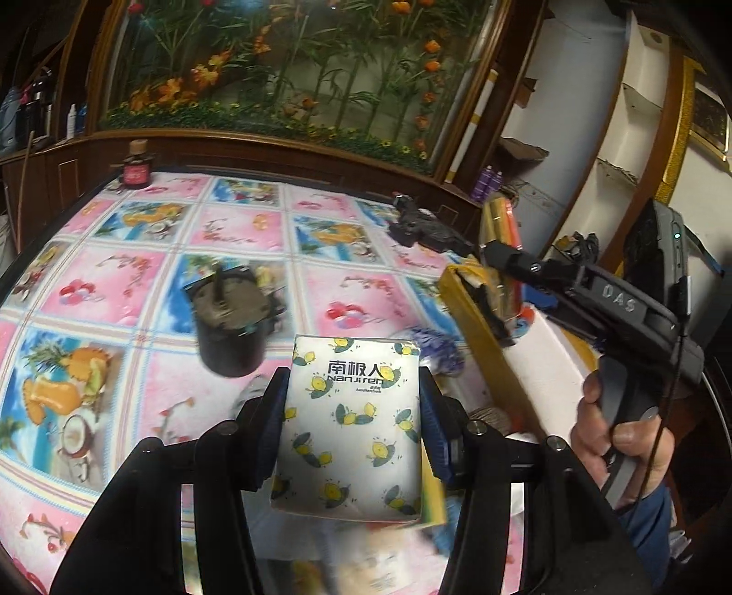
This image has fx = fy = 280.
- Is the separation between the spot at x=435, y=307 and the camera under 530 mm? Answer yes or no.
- yes
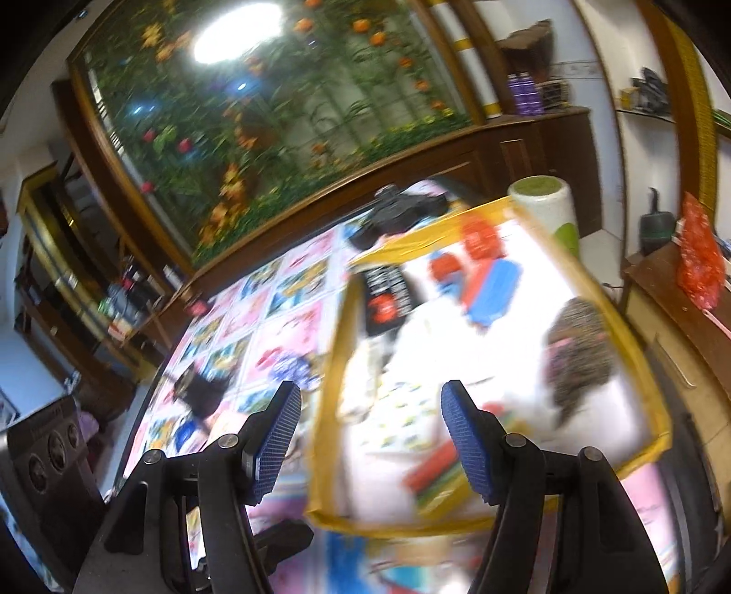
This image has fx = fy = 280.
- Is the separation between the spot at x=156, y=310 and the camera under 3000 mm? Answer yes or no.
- yes
